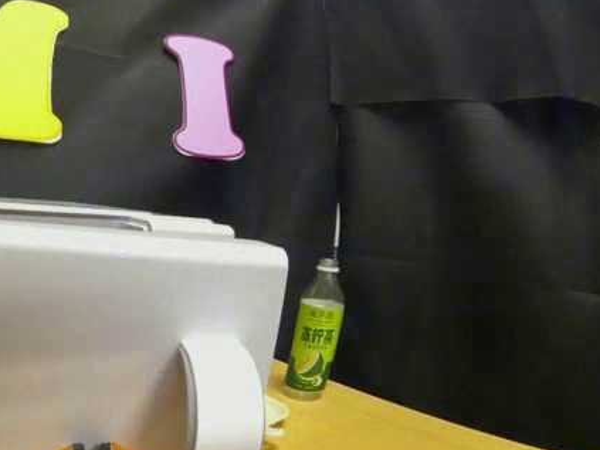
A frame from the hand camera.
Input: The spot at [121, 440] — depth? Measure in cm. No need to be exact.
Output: About 13 centimeters from the camera.
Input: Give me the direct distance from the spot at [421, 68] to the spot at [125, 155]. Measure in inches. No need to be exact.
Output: I get 31 inches.
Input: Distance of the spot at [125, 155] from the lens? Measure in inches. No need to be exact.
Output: Close to 27 inches.
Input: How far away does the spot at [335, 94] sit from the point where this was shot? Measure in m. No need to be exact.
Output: The camera is 1.14 meters from the spot at [335, 94].
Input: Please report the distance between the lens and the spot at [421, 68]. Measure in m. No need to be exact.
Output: 1.07 meters, roughly.
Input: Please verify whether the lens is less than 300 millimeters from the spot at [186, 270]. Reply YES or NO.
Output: YES
